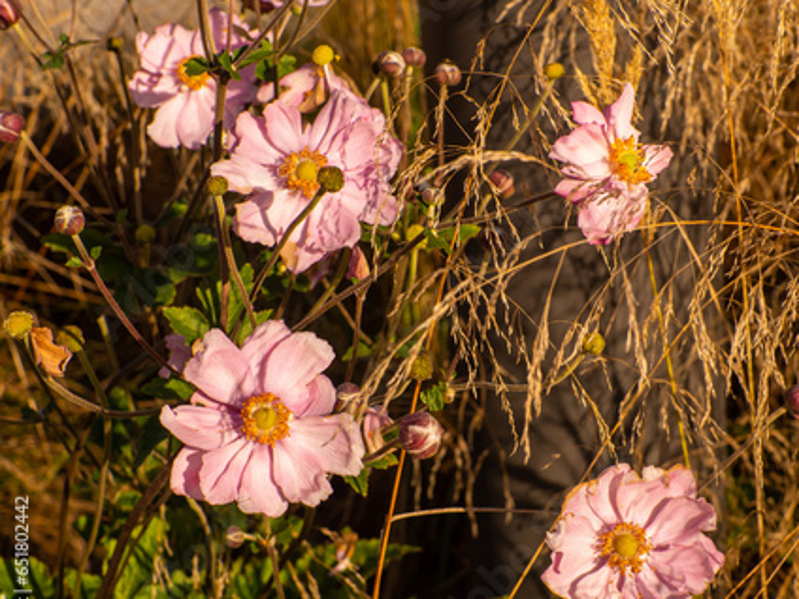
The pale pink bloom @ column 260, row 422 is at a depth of 433 mm.
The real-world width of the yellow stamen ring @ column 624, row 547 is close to 18 mm.
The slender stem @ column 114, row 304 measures 2 mm across.
